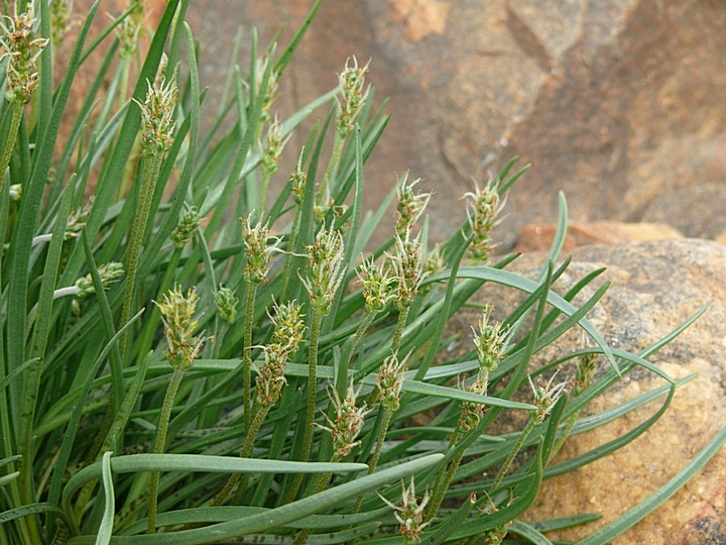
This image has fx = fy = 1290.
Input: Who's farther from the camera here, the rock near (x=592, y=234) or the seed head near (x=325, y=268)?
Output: The rock.
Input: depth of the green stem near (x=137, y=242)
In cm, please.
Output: Approximately 42.7cm.
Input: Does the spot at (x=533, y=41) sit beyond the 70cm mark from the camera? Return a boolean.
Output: True
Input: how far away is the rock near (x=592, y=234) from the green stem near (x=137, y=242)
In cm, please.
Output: Approximately 44.6cm.
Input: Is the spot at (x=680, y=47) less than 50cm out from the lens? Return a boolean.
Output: False
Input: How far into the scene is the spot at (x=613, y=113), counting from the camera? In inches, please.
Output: Approximately 40.3in.
